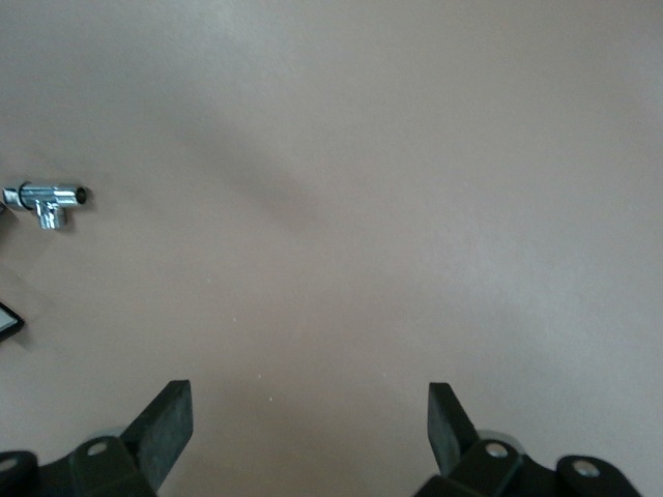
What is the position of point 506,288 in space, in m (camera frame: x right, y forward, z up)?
(0.150, 0.350, -0.031)

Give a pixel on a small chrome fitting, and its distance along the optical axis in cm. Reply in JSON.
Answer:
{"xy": [47, 201], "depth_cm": 32.9}

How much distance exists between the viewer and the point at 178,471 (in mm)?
400

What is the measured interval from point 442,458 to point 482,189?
0.251 metres

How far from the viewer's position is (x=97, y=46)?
32.0 centimetres

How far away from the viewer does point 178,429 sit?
0.456 ft

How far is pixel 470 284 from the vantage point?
0.350 meters

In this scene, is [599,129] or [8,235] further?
[8,235]

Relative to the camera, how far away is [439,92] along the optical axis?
12.54 inches

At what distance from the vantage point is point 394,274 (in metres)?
0.350

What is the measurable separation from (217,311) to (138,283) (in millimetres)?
75

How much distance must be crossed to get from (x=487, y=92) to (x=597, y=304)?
0.208 m

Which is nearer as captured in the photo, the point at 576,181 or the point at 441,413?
the point at 441,413

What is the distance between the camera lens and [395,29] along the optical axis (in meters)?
0.310

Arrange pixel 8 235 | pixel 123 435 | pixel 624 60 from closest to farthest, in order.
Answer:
pixel 123 435 → pixel 624 60 → pixel 8 235

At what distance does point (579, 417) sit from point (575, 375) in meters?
0.045

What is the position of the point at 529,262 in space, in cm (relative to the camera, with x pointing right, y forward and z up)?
(16.8, 34.4, -0.8)

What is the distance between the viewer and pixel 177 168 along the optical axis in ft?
1.108
